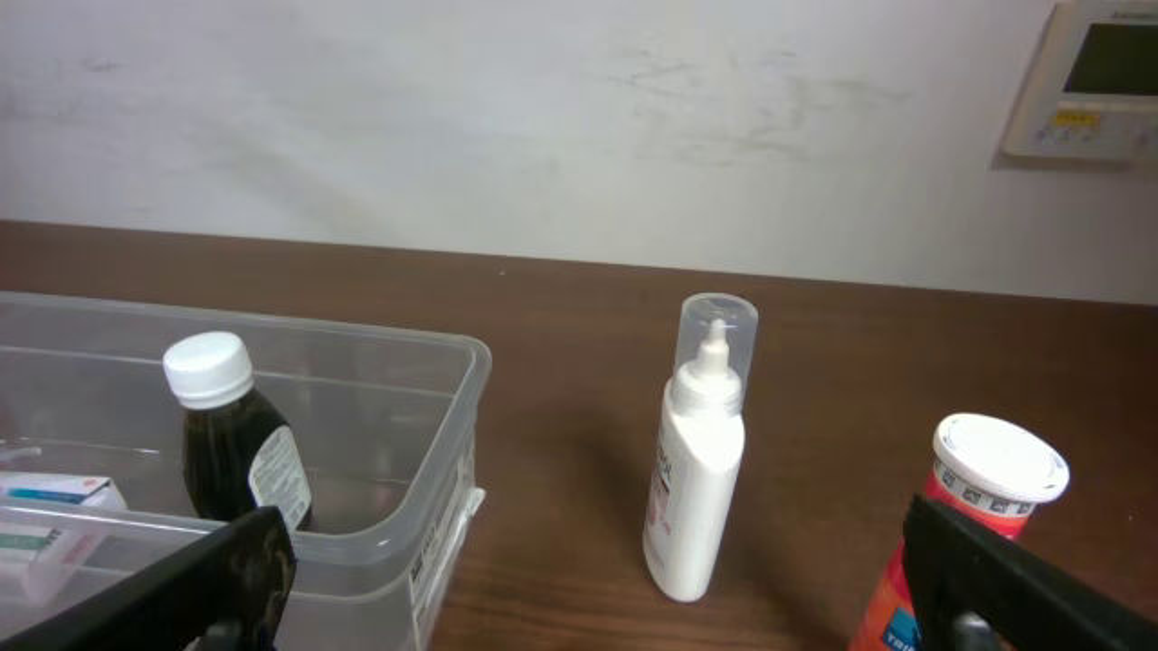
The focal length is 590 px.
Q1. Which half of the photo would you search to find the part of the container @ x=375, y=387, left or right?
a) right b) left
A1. b)

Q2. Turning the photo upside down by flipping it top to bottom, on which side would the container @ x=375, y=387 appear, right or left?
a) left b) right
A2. a)

